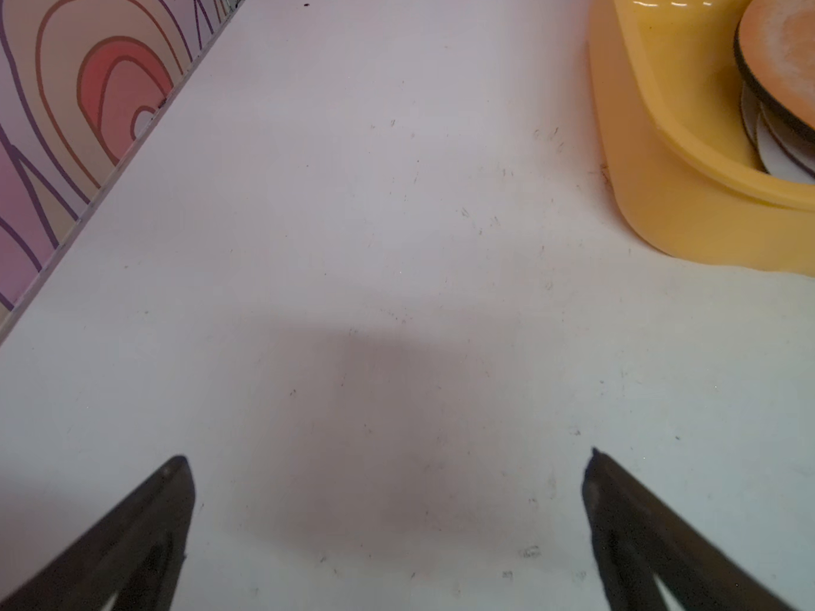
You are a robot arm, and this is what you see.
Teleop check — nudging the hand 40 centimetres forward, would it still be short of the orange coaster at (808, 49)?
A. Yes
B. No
B
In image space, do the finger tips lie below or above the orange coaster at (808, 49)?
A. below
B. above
A
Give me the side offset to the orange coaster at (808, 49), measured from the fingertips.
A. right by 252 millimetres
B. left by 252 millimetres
A
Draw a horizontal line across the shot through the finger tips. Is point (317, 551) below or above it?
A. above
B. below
B
